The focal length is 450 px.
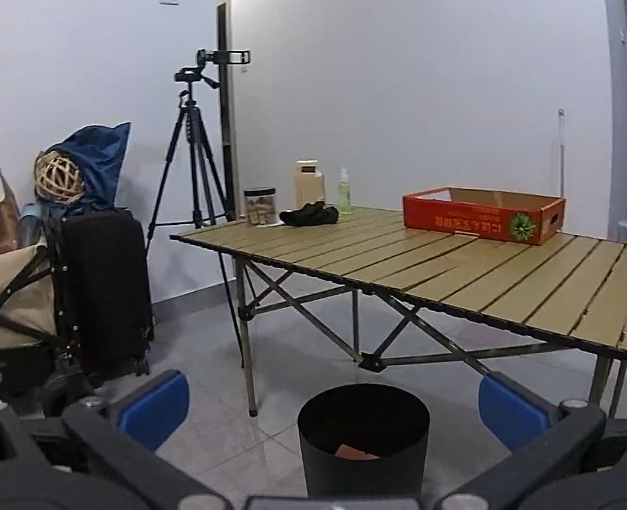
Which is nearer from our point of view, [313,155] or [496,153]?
[496,153]

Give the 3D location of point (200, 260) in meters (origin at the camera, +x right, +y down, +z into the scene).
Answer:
(-0.508, 0.021, 1.977)

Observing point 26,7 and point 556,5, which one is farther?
point 556,5

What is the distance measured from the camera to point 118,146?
1406mm

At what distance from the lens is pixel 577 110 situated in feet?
5.565

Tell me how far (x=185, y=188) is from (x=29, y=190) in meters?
0.657

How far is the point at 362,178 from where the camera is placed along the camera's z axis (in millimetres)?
2755

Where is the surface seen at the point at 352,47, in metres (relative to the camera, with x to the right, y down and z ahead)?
(0.229, -1.302, 2.587)

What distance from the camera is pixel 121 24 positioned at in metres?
1.499

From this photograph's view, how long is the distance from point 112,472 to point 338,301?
191.7 centimetres

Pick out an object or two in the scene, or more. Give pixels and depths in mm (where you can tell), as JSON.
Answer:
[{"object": "tan table", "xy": [485, 269], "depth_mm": 681}, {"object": "reddish scrap", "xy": [356, 453]}]

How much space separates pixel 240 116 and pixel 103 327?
9.074 feet

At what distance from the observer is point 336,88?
276.3cm

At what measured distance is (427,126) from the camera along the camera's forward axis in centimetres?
232.3

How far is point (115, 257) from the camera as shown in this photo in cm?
128.0

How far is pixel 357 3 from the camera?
8.128 ft

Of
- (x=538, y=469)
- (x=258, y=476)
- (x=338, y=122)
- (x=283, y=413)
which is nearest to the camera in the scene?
(x=538, y=469)

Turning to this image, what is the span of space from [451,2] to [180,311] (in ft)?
6.749
